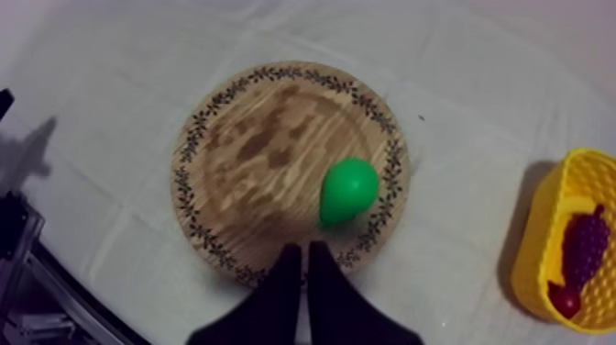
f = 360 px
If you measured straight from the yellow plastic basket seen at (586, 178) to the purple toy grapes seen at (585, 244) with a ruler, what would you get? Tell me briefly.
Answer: That's roughly 4 inches.
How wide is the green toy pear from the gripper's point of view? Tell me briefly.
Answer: 3 inches wide.
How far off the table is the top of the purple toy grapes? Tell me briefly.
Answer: Its top is 2 inches up.
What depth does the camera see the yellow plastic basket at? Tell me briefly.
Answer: The camera is 16 inches from the yellow plastic basket.
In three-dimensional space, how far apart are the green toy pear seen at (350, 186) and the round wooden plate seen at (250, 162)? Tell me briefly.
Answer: ~6 inches
